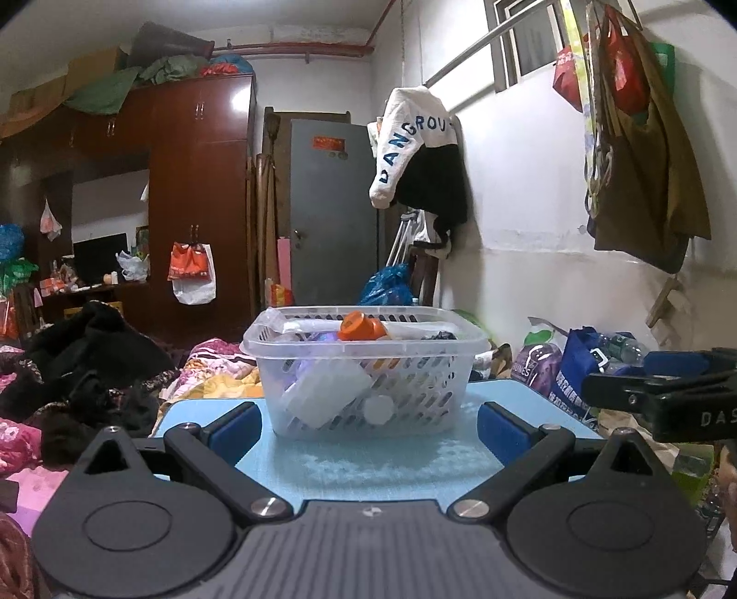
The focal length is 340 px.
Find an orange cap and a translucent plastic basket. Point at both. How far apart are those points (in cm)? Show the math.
Orange cap: pixel (362, 326), depth ~ 38.4 cm
Translucent plastic basket: pixel (417, 406), depth ~ 40.1 cm
Difference across the image ~ 11.5 cm
Depth difference = 40.1 - 38.4 = 1.7 cm
Distance = sqrt(difference across the image**2 + depth difference**2) = sqrt(11.5**2 + 1.7**2) = 11.6 cm
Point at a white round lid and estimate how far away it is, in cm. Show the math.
Location: (379, 409)
Opposite edges: (362, 410), (395, 410)
Apparent span = 395 - 362 = 33 px
True span ~ 3.9 cm
Depth = focal length * true span / apparent span = 340 * 3.9 / 33 = 40.2 cm
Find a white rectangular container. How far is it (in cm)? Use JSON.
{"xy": [325, 392], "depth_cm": 38.0}
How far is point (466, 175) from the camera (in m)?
1.468
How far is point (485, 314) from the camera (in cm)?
143.6
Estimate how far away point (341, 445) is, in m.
0.391
